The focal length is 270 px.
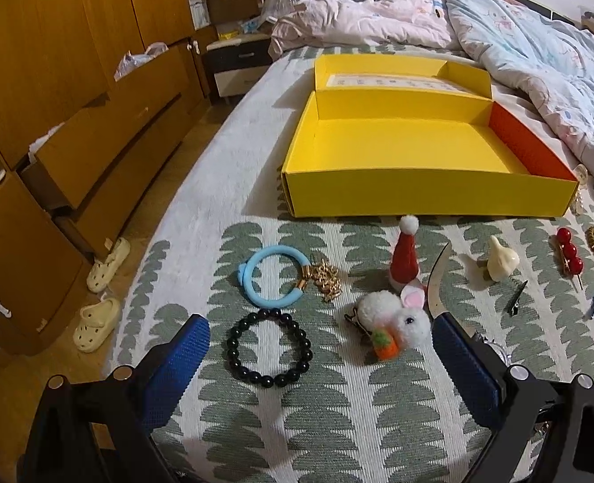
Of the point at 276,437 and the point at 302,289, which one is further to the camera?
the point at 302,289

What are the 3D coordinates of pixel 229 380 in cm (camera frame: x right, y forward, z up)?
(-5.1, 18.2, -10.3)

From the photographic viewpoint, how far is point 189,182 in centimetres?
39.4

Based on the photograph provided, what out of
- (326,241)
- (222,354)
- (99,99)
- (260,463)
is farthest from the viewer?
(99,99)

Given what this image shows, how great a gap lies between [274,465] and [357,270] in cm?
17.9

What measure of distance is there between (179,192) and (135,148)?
701 mm

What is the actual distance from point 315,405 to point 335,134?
1.192 feet

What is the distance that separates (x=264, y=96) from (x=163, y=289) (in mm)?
474

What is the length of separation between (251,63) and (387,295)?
63.82 inches

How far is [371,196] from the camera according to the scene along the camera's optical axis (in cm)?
24.9

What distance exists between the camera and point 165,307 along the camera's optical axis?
238mm

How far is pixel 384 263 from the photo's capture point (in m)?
0.246

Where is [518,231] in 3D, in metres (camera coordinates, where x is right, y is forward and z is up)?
(0.236, 0.224, 0.010)

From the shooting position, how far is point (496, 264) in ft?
0.644

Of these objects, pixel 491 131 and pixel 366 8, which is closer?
pixel 491 131

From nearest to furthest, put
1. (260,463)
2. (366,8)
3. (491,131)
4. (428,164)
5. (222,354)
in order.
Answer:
(260,463), (222,354), (428,164), (491,131), (366,8)

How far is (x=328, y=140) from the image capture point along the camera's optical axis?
1.266 ft

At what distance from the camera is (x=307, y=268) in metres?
0.244

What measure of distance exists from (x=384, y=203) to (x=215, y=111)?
165.5cm

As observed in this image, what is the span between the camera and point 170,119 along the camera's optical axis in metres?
1.054

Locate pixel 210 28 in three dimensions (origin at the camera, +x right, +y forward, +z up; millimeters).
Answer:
(-617, 1390, 1430)

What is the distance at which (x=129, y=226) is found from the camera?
99.6 cm

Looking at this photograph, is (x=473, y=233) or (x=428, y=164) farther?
(x=428, y=164)
